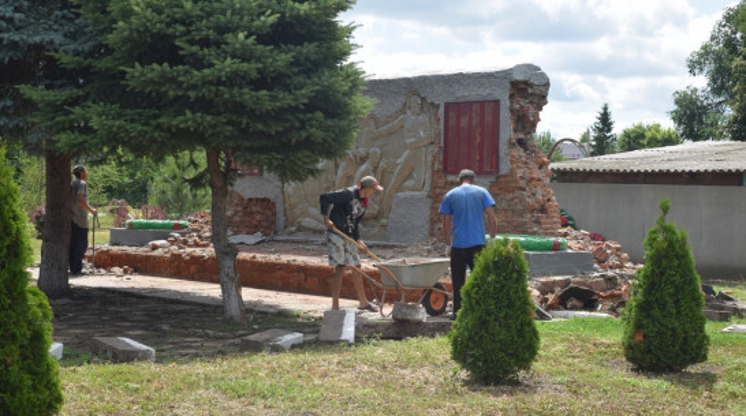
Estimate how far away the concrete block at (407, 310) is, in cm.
911.7
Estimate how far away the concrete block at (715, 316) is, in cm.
1067.2
